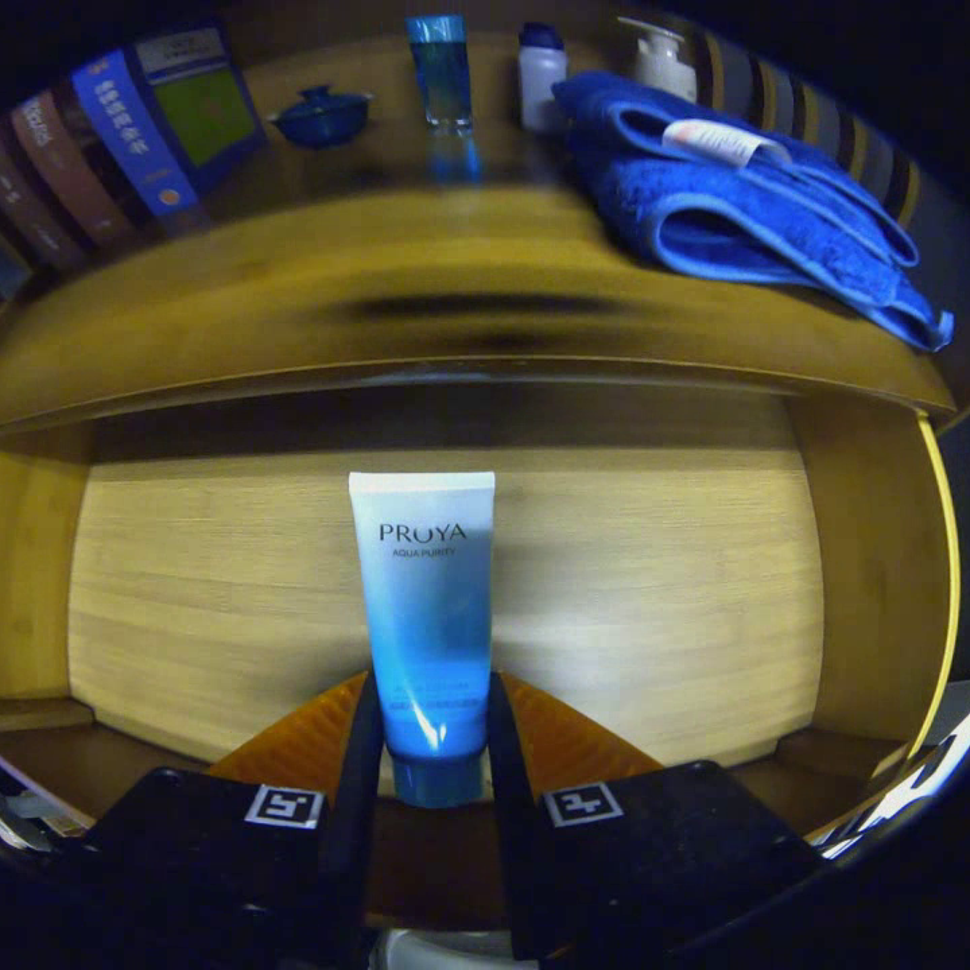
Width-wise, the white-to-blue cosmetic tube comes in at 1.3 inches.
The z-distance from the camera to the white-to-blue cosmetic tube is 4.4 inches.
